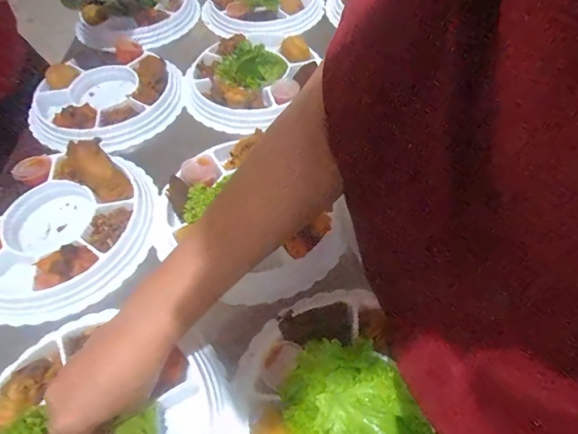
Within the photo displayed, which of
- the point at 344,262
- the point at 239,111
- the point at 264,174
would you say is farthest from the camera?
the point at 239,111

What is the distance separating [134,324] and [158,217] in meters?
0.207

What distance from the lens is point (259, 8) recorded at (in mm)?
690

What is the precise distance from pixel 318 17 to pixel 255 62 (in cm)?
19.5

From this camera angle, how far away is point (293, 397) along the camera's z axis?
30.7cm

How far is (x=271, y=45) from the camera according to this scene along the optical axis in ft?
2.073

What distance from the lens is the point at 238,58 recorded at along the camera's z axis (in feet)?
1.979

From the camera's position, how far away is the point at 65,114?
53.3 cm

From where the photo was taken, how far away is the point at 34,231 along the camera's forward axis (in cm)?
44.7

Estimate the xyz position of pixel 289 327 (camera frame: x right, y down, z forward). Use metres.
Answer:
(0.001, 0.101, 0.346)

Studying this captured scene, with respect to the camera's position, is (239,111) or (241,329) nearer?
(241,329)

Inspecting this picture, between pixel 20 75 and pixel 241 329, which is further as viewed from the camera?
pixel 20 75

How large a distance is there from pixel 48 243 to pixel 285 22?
1.694 ft

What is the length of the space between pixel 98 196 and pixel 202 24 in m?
0.481

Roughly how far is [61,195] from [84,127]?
121mm

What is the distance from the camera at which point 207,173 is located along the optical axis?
467mm

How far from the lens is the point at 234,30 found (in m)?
0.658

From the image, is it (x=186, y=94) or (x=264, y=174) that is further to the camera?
(x=186, y=94)

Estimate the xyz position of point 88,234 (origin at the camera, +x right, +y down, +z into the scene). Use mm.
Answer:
(-223, 19, 422)

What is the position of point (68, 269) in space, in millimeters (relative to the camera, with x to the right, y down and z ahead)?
(-231, 55, 397)

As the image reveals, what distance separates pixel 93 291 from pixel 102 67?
1.290 feet

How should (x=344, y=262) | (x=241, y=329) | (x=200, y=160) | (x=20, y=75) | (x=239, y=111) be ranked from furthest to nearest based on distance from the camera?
(x=20, y=75) > (x=239, y=111) > (x=200, y=160) > (x=344, y=262) > (x=241, y=329)

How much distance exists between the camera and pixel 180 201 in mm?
449
